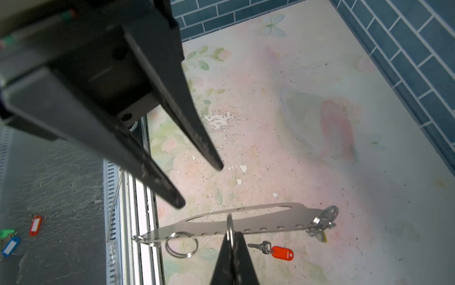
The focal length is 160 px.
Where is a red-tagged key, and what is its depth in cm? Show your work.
Position in the image: (280, 252)
Endpoints: (271, 251), (293, 255)
Apparent size = √((293 − 271)² + (255 − 251)²) = 22 px
Real size ≈ 4.9 cm
Distance = focal length × real size ÷ apparent size = 160 × 4.9 ÷ 22 = 35.6 cm
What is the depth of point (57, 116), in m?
0.059
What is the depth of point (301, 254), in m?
0.358
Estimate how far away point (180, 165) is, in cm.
44.8
